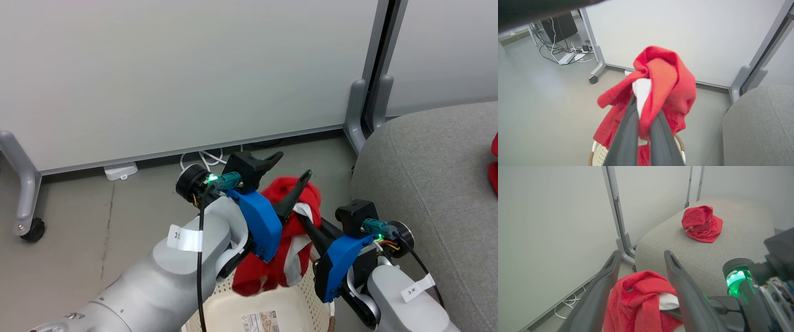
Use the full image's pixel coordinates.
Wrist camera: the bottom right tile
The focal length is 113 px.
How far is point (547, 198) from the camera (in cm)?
44.8
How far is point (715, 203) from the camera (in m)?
0.868
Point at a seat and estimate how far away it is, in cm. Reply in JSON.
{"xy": [740, 242], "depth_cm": 44.4}
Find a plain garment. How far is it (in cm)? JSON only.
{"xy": [701, 223], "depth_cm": 42.3}
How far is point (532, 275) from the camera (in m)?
0.486
